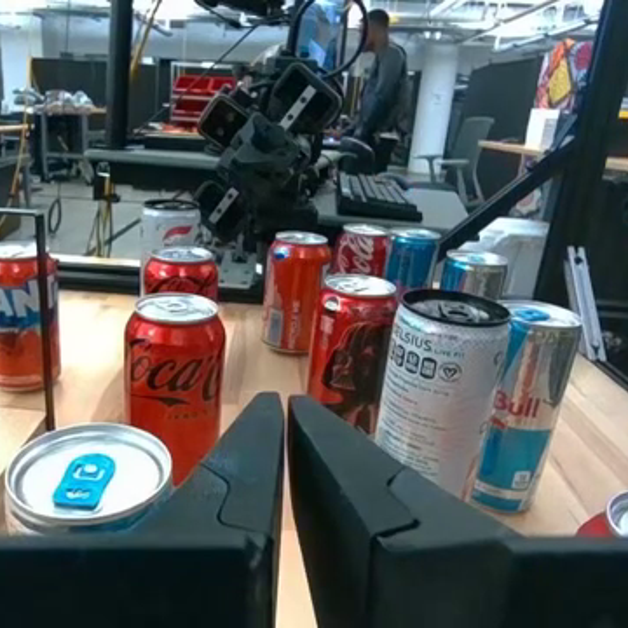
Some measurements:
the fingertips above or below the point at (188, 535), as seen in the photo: above
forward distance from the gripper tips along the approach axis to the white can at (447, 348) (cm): 15.3
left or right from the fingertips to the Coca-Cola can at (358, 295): right
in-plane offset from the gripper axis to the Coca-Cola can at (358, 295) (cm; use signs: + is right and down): 8.0, 6.9
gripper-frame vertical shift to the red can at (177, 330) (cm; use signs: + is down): 6.6
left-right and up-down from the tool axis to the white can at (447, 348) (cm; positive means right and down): 9.2, 5.0
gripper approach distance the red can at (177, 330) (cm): 21.9
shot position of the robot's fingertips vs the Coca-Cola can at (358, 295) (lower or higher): lower
